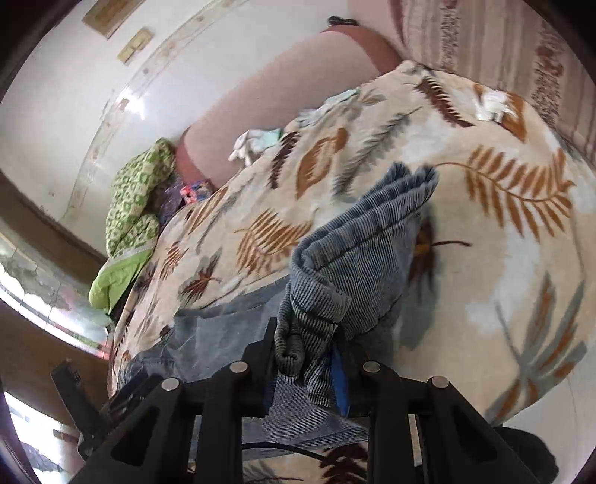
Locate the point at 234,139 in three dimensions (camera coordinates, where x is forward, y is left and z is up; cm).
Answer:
(58.0, 19.7, 36.0)

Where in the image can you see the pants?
[358,246]

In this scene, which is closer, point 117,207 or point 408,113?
point 408,113

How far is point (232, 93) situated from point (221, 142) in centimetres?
17.6

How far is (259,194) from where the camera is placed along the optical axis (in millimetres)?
440

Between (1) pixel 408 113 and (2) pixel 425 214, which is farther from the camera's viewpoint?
(1) pixel 408 113

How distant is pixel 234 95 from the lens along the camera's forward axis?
0.542 meters

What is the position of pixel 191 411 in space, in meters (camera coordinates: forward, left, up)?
(0.060, 0.038, -0.051)

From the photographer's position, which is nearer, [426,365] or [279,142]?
[426,365]

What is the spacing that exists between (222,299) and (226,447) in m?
0.310

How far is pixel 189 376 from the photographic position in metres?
0.273

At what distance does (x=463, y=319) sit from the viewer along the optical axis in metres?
0.145

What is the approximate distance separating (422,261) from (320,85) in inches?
22.99

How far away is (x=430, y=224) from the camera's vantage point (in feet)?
0.667

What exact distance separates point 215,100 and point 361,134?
27.53 inches

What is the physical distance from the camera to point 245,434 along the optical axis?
18.6cm

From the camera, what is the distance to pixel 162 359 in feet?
1.030

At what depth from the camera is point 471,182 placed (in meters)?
0.187
